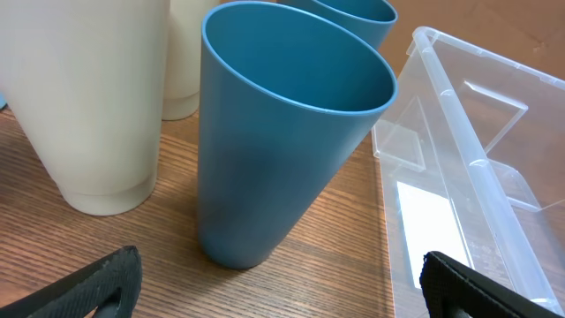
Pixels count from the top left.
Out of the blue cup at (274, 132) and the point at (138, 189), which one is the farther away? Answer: the point at (138, 189)
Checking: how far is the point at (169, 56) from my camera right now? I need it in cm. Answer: 24.2 cm
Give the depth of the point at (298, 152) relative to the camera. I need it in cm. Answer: 11.8 cm
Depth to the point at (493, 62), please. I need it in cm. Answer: 34.1 cm
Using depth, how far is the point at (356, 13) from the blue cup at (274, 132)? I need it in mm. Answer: 186 mm
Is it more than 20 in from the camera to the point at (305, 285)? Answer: no
